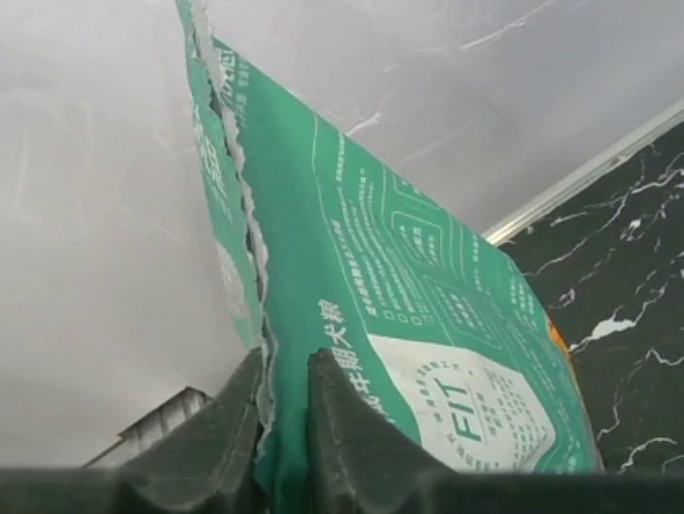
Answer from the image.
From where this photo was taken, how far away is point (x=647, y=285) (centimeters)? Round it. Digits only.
46
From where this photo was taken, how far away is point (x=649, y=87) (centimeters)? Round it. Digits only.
54
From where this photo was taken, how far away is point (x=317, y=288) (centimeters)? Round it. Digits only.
17
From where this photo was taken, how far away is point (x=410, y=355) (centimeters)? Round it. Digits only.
19
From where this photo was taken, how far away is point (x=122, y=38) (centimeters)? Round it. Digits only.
38
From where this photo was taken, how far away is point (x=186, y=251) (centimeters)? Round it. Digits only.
50
